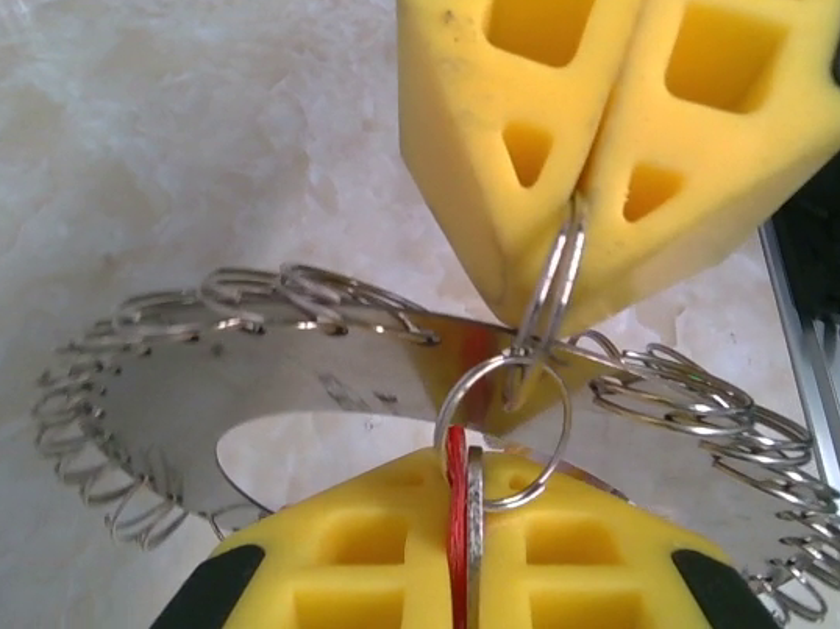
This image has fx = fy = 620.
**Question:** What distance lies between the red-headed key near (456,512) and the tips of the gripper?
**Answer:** 2.6 centimetres.

